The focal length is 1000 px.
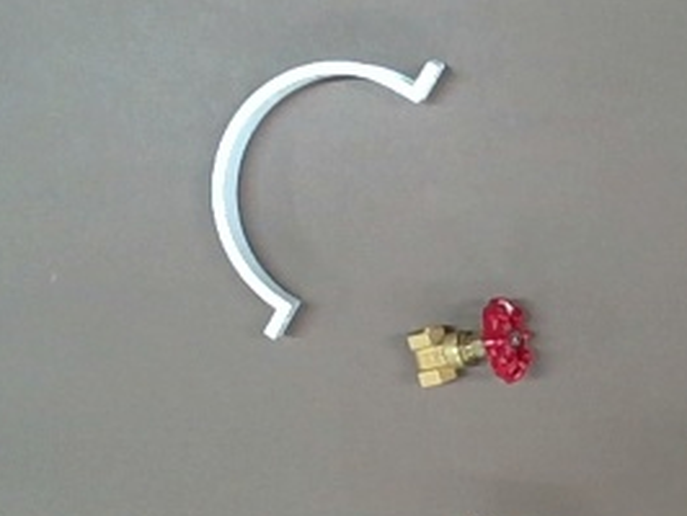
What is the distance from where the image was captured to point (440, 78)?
62.6 cm

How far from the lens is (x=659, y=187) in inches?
23.60

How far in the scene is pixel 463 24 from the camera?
619mm

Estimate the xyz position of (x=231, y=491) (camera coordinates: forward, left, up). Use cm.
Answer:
(68.6, 7.3, -15.7)

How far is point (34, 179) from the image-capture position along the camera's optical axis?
0.70 m

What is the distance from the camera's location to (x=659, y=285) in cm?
60.5

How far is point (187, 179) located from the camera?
0.67 meters

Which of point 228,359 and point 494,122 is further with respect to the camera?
point 228,359

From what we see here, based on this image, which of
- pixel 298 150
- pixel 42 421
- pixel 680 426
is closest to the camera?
pixel 680 426

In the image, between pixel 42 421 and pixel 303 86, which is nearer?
pixel 303 86

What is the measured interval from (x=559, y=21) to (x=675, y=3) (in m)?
0.07

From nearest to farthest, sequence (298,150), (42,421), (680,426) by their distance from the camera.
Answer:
(680,426), (298,150), (42,421)

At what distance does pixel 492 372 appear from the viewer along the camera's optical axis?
636 millimetres

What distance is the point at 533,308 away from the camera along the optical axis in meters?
0.62

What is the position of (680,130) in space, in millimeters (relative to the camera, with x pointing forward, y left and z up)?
(593, -206, 79)

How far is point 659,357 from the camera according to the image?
1.997 feet

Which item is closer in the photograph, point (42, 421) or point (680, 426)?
point (680, 426)

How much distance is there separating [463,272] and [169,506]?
0.845ft

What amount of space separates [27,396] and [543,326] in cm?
35.0

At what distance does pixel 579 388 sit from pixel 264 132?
0.26 metres

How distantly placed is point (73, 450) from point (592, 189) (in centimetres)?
38.8

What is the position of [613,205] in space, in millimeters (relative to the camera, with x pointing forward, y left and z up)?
(607, -168, 33)

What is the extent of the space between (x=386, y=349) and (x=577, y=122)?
0.19 metres
